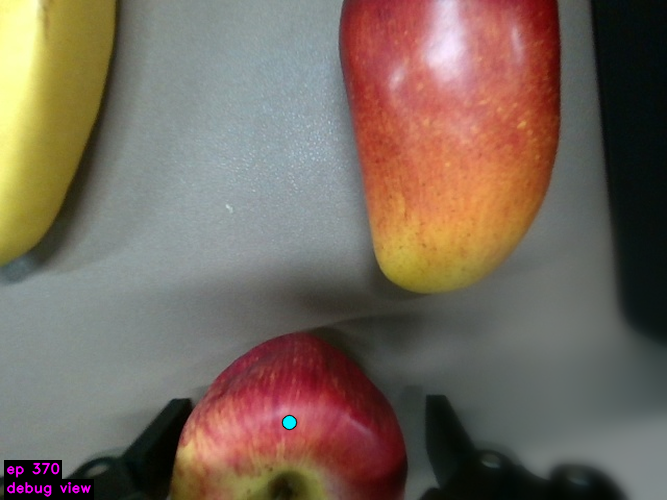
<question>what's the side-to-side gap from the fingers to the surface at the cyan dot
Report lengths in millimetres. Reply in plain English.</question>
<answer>Roughly 2mm to the left for the surface at the cyan dot.</answer>
